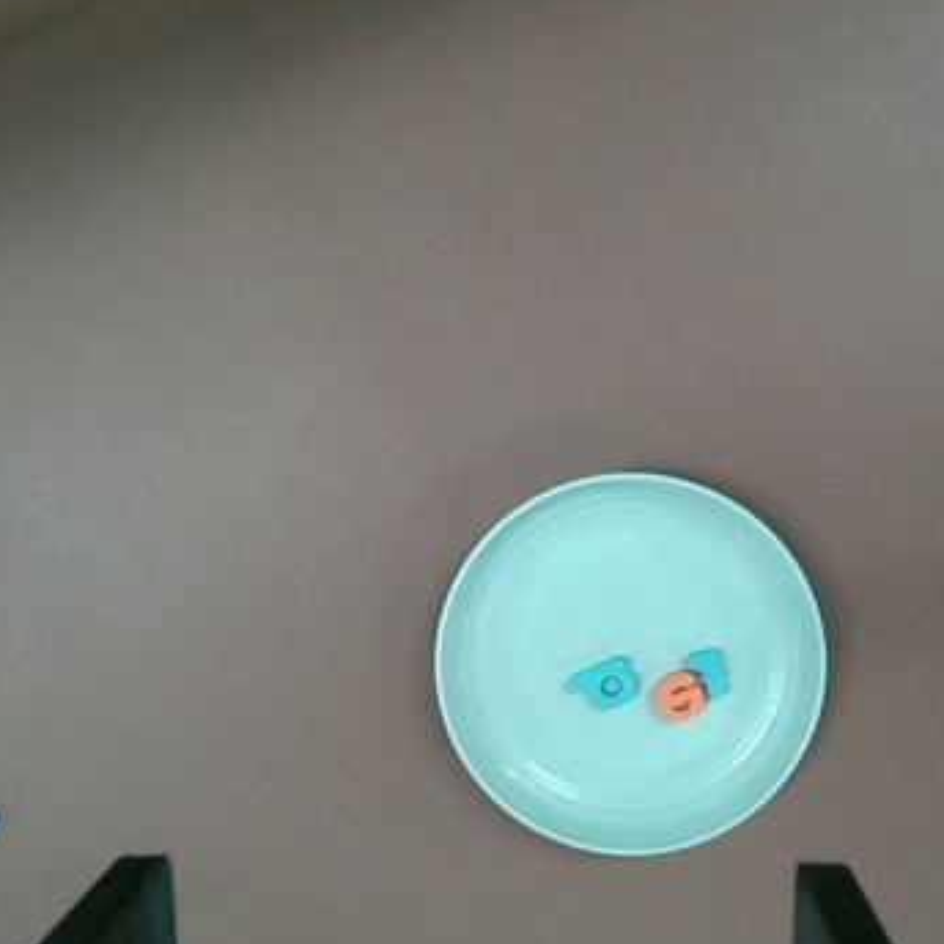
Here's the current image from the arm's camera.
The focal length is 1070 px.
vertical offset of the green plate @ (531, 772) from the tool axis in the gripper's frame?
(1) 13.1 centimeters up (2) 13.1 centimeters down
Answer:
(2)
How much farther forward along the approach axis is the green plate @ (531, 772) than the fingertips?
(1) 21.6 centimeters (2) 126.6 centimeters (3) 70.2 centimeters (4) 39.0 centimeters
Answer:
(4)
